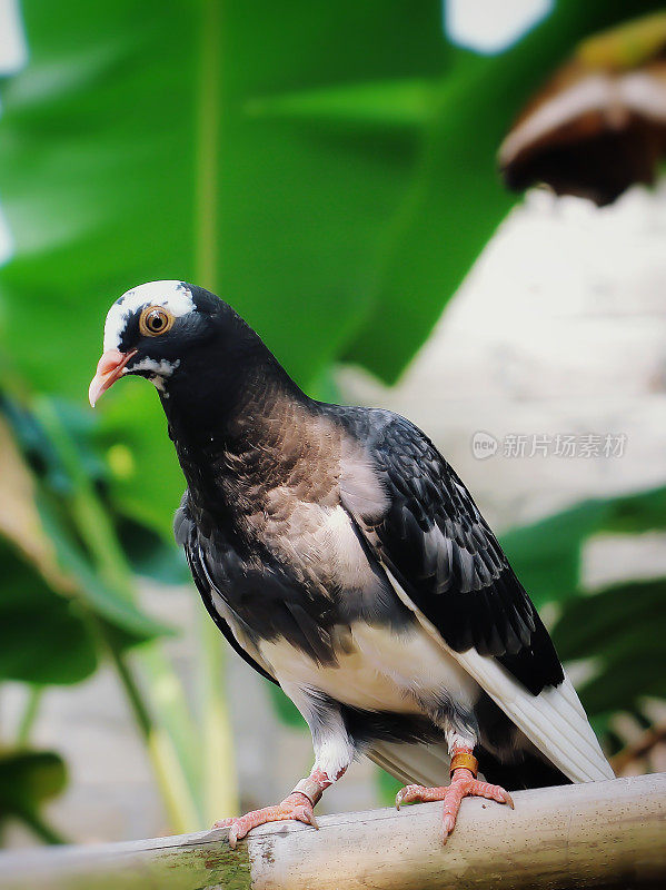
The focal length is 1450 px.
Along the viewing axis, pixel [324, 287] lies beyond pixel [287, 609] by 0.19 meters.
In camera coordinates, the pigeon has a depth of 0.61 meters.
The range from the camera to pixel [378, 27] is 0.85 meters.
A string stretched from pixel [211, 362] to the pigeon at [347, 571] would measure 0.10 meters.
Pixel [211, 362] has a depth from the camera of 0.59 meters.
